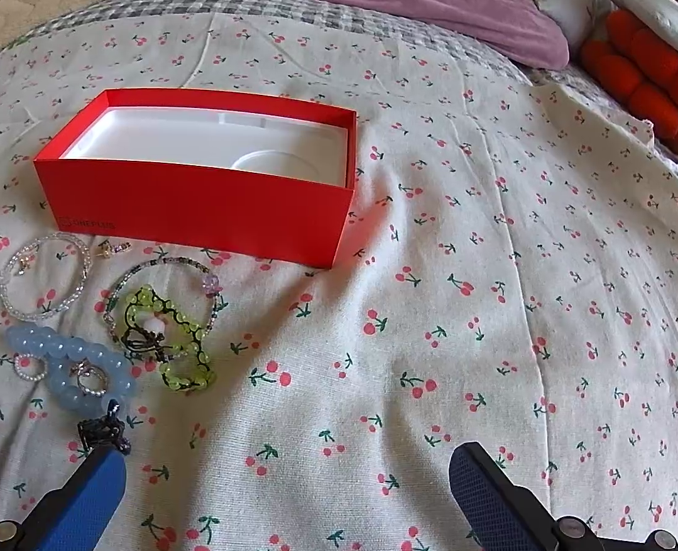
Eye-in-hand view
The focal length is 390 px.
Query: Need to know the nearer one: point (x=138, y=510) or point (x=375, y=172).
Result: point (x=138, y=510)
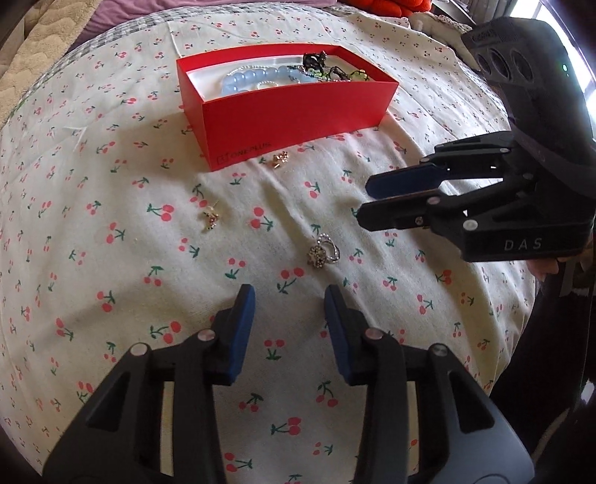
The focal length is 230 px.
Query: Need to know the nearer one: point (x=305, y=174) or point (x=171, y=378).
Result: point (x=171, y=378)
